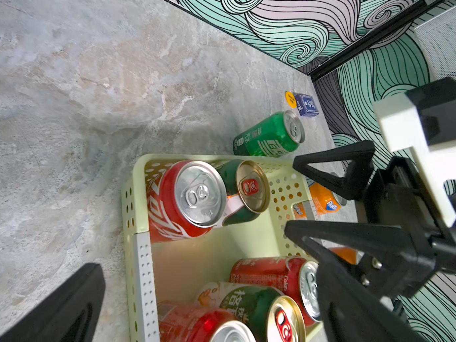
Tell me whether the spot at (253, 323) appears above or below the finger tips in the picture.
Below

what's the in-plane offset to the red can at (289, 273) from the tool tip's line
Right by 0.088 m, then down by 0.136 m

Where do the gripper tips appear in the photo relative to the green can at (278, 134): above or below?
Below

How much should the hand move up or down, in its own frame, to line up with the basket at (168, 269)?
Down by 0.153 m

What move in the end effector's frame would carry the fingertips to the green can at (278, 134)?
Right by 0.106 m, then down by 0.049 m, then forward by 0.251 m

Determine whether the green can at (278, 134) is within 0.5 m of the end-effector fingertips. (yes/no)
Yes

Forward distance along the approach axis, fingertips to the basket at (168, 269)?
Approximately 0.113 m

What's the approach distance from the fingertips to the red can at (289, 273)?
Approximately 0.096 m

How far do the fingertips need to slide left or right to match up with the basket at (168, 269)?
Left by 0.049 m

